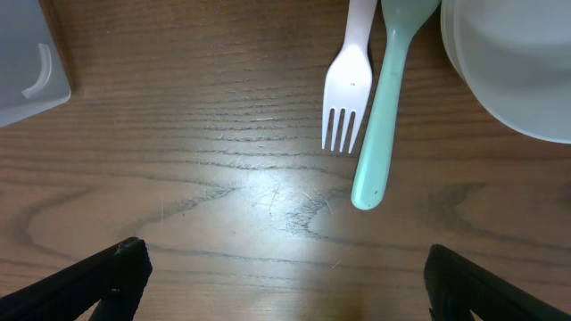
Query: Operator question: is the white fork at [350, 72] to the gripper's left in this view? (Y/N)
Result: N
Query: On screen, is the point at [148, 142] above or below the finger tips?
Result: above
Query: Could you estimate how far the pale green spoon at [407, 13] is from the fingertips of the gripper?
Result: about 13.4 cm
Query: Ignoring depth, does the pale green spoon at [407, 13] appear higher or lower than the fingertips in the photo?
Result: higher
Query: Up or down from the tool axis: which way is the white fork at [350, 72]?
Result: up
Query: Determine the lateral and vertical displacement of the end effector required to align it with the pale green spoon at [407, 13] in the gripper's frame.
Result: right 6.2 cm / up 7.8 cm
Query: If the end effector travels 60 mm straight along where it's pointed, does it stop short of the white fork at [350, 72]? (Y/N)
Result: Y
